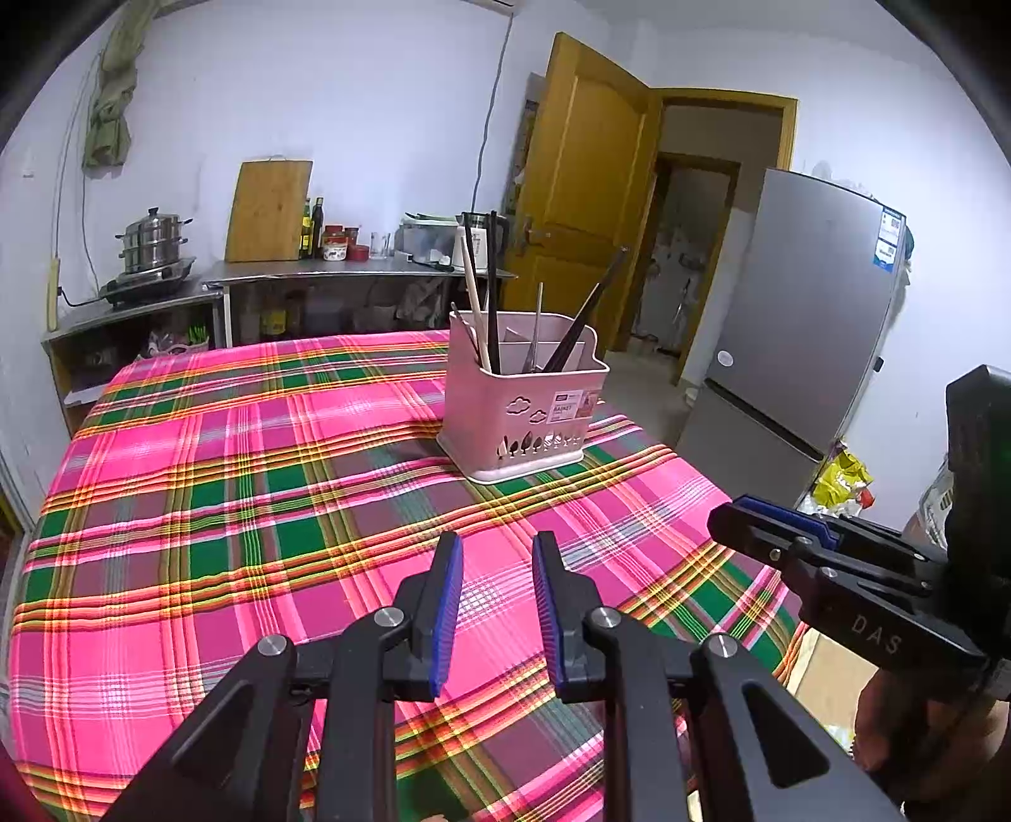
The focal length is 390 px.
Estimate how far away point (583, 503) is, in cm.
36.7
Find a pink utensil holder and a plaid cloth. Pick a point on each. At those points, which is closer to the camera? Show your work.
Pink utensil holder: at (510, 423), depth ≈ 34.8 cm
Plaid cloth: at (237, 495), depth ≈ 28.2 cm
Comparison: 28.2 < 34.8
Closer to the camera: plaid cloth
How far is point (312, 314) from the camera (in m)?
1.425
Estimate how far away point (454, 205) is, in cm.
161.1
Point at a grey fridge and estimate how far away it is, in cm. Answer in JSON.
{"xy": [802, 335], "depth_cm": 83.5}
